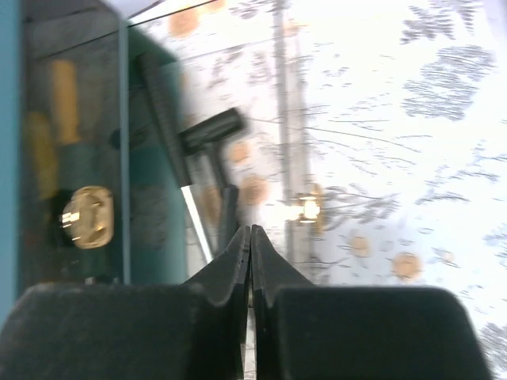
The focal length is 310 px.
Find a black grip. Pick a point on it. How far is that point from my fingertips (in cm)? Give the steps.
Where the fingertips would meet: pixel (250, 233), depth ≈ 14.9 cm
Black grip: pixel (146, 62), depth ≈ 27.5 cm
Forward = object depth - fingertip depth = 27.5 - 14.9 = 12.6 cm
Right of the fingertips ≈ -9.4 cm
Down from the fingertips ≈ -13.5 cm
Straight-line distance = sqrt(forward^2 + right^2 + down^2) = sqrt(12.6^2 + (-9.4)^2 + (-13.5)^2) = 20.7 cm
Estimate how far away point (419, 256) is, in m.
0.237
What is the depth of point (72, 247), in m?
0.207
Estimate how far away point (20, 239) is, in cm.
17.4
